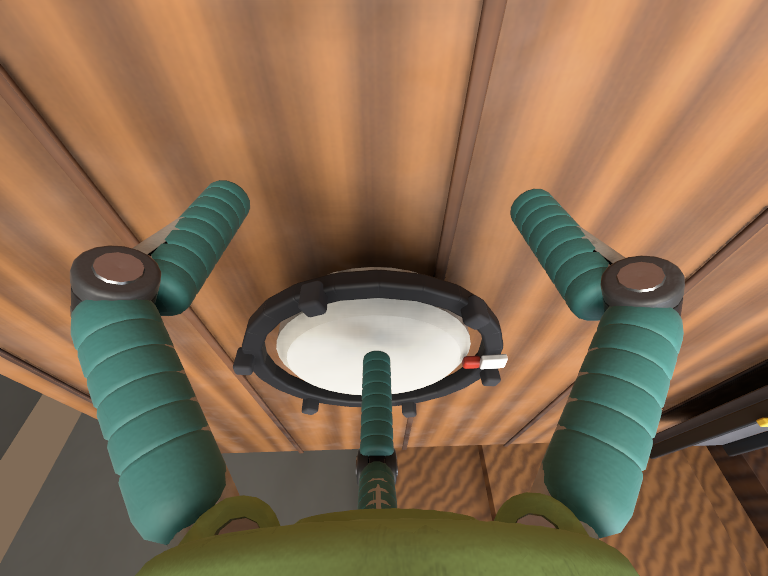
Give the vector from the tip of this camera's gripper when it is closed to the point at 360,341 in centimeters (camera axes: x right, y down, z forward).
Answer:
(-1.1, 3.8, 5.2)

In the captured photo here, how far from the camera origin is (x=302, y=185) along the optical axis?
16.4 centimetres

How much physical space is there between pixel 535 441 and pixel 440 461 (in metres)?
0.555

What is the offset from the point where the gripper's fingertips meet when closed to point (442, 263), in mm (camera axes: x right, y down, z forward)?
(38, -7, 75)

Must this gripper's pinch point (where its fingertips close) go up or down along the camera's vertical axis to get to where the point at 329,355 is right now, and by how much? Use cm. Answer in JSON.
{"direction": "down", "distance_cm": 4.8}

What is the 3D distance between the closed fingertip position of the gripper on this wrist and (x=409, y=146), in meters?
0.062

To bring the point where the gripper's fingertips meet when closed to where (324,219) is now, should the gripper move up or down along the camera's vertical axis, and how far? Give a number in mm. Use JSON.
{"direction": "up", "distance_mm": 30}

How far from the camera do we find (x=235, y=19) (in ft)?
0.369

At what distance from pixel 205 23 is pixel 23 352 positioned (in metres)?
0.335

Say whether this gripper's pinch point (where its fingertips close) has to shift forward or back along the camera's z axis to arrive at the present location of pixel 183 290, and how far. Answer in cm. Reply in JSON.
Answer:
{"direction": "back", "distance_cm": 5.8}

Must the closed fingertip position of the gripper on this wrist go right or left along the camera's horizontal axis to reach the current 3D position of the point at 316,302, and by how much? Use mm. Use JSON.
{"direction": "left", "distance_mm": 27}

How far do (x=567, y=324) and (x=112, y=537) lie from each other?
6.215 feet

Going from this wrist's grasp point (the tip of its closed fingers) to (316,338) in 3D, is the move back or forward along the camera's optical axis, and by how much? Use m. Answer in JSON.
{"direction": "forward", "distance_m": 0.048}

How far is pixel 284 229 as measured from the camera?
185 millimetres

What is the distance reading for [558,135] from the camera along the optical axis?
14.8 centimetres

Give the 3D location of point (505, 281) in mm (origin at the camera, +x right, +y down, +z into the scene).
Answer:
(84, -5, 227)

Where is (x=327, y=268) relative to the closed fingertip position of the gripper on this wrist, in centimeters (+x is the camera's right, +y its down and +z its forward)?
(-3.5, -0.5, 8.2)

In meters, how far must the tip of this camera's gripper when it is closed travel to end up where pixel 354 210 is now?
0.059

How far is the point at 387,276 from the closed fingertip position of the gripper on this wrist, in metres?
0.017

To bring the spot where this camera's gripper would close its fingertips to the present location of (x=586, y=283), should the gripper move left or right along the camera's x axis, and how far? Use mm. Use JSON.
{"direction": "right", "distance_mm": 48}
